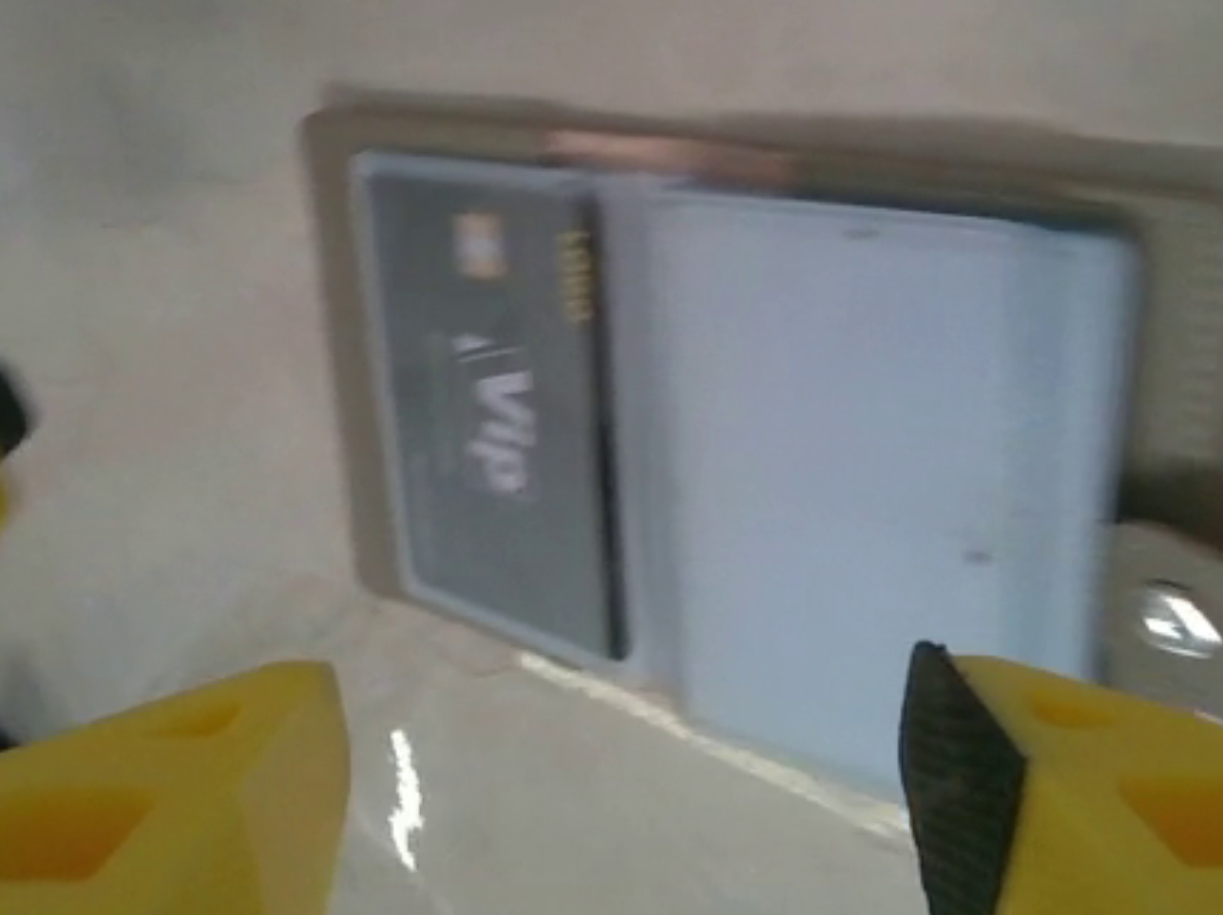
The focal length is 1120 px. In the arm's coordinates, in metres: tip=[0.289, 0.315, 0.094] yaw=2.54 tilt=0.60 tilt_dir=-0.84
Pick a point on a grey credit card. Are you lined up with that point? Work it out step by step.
Grey credit card: at (483, 249)
Where the gripper would land, going straight down: (931, 406)
Gap right in the picture ~ -0.081 m
Gap up in the picture ~ 0.009 m
Picture right, in the arm's axes = (cos(yaw), sin(yaw)) = (cos(2.54), sin(2.54)) = (-0.824, 0.566)
Picture up, in the arm's axes = (-sin(yaw), cos(yaw)) = (-0.566, -0.824)
Move = gap right * picture right + gap up * picture up = -0.081 * (-0.824, 0.566) + 0.009 * (-0.566, -0.824) = (0.062, -0.053) m
New position = tip + move = (0.289, 0.315) + (0.062, -0.053) = (0.351, 0.262) m
Length of the move = sqrt(0.062**2 + (-0.053)**2) = 0.082 m
Lined up (within 0.02 m)? 0.082 >= 0.02, so no
